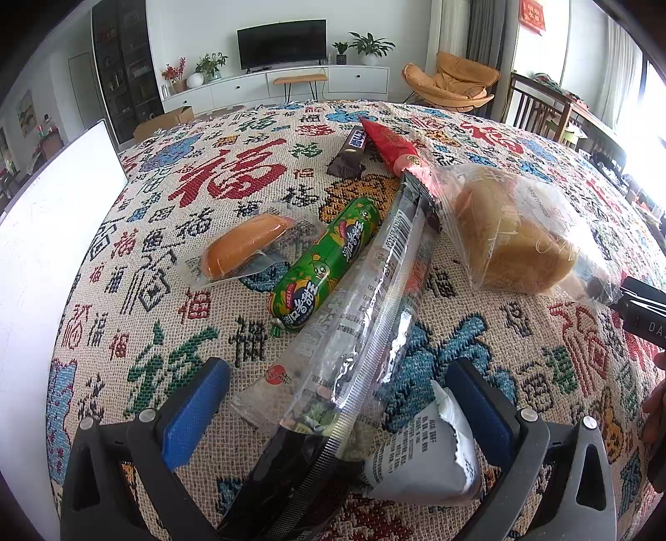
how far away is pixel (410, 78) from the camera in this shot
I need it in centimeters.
131.4 centimeters

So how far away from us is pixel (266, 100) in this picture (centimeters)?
195.6 centimeters

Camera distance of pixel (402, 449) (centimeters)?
6.7 centimeters

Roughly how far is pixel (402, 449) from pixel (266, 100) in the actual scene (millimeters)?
2756 millimeters

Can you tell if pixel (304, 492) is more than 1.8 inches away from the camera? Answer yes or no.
yes

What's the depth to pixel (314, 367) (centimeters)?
8.2 centimeters

